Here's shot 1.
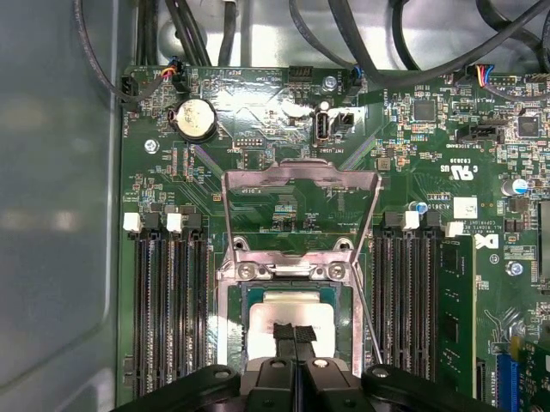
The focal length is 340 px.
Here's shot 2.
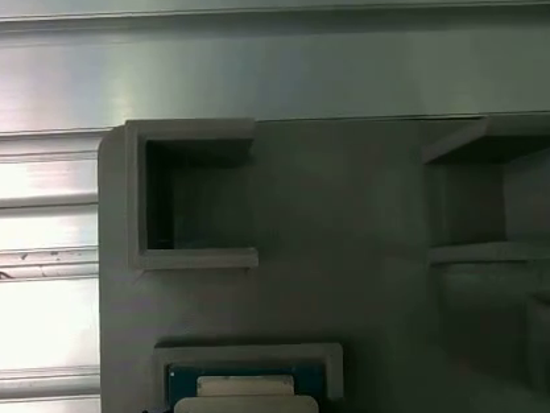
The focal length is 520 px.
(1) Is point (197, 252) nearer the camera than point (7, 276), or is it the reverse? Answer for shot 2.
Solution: point (197, 252)
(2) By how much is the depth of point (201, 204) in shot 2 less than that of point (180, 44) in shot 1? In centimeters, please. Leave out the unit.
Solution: 2.6
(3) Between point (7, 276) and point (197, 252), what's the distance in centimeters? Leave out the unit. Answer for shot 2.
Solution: 8.1
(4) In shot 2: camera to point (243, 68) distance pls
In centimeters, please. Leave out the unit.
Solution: 18.1
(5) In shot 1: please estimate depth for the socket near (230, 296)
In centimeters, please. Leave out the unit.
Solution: 17.8
